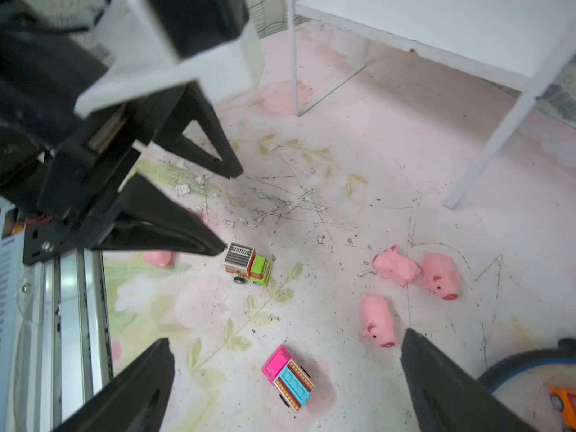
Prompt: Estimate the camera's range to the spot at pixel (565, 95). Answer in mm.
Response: It's about 391 millimetres away.

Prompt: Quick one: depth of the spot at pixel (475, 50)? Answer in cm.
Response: Looks like 22.0 centimetres.

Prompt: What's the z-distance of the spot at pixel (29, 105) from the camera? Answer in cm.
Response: Looks like 11.8 centimetres.

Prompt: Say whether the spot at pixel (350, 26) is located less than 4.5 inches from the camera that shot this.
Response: no

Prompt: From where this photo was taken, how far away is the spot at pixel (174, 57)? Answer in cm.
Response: 9.9 centimetres.

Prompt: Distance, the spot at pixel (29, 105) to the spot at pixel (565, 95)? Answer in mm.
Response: 654 millimetres

